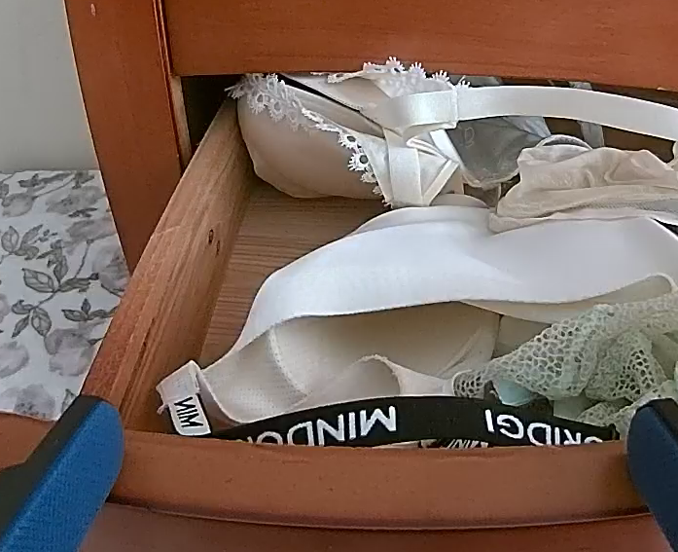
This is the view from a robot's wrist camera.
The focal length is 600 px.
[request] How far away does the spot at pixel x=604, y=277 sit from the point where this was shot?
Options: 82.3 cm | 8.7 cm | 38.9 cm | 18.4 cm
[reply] 18.4 cm
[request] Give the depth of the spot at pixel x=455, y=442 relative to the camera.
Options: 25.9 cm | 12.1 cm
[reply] 12.1 cm
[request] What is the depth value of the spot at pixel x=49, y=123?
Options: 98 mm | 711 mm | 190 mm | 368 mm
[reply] 711 mm
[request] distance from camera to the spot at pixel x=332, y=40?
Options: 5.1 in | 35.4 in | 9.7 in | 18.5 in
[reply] 9.7 in
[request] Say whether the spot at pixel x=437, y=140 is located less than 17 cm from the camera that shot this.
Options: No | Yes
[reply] No
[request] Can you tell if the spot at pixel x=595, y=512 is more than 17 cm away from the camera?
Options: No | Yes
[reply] No
